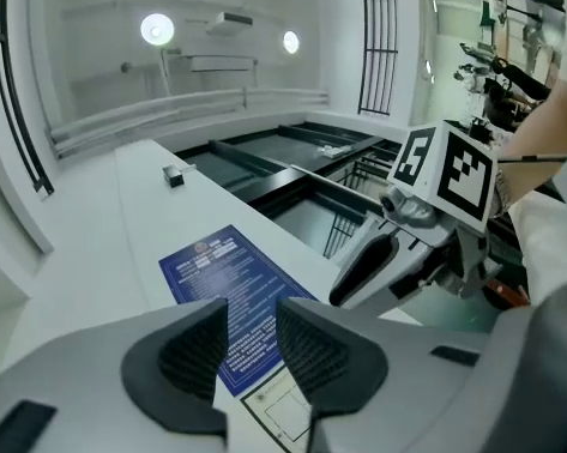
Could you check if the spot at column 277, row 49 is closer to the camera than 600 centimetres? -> Yes
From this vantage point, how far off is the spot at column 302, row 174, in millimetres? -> 1672 millimetres
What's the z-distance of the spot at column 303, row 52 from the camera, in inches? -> 148.3 inches
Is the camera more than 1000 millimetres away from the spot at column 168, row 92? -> Yes
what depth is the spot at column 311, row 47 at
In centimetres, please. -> 381.6 centimetres
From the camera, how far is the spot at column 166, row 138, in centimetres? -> 214.5 centimetres
